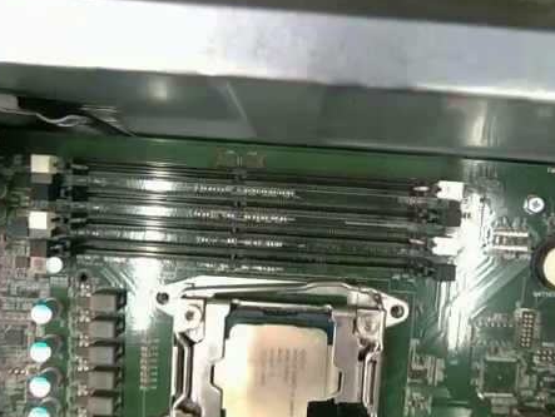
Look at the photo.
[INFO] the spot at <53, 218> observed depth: 189 millimetres
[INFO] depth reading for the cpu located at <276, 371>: 195 millimetres
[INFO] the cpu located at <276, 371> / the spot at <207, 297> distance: 40 millimetres
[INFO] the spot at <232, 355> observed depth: 196 millimetres
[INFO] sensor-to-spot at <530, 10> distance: 49 millimetres
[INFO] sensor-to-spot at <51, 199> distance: 189 millimetres
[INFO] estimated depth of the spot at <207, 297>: 201 millimetres
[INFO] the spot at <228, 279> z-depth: 201 millimetres
